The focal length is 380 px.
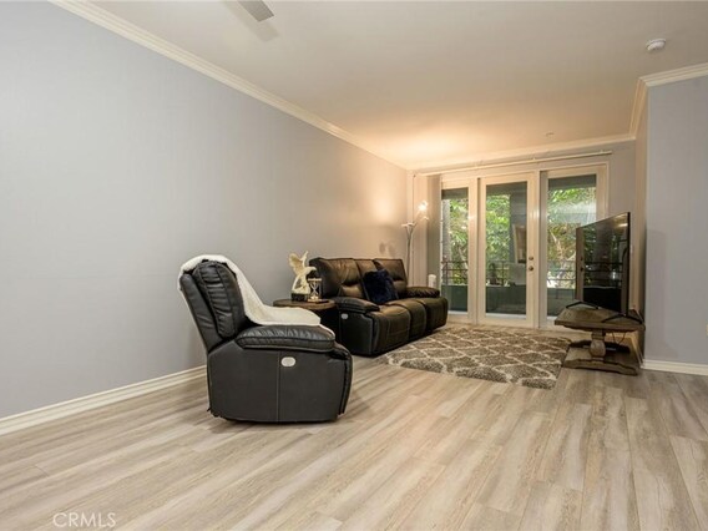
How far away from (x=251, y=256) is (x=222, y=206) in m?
0.53

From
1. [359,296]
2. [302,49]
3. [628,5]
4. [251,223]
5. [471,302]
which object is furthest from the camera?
[471,302]

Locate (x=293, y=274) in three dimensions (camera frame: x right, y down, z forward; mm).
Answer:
(-641, 101, 4118)

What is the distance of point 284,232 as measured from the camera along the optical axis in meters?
3.99

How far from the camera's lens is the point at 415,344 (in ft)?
13.9

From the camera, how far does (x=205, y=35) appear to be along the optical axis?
2812 mm

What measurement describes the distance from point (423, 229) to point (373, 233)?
1222 millimetres

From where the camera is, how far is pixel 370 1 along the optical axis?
2.40 meters

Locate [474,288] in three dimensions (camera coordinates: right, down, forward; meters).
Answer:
(1.89, 0.36, 5.94)

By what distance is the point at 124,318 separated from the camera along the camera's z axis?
269 cm

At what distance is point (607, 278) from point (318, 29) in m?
3.19

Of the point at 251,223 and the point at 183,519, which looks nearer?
the point at 183,519

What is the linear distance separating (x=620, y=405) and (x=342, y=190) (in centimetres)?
361

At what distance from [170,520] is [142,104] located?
2.65 m

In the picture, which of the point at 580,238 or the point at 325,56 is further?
the point at 580,238

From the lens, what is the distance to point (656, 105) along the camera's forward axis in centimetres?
333

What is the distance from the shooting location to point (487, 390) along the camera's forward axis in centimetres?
279

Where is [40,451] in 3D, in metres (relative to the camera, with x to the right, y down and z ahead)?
(-1.55, 0.93, 1.95)

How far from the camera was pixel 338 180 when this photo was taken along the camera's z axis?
15.8ft

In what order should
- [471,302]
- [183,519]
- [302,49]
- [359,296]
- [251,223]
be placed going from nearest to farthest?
[183,519] < [302,49] < [251,223] < [359,296] < [471,302]

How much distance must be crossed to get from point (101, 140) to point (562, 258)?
5454 millimetres

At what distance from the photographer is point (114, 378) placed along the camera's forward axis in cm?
264

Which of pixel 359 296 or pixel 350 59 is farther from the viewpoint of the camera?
pixel 359 296
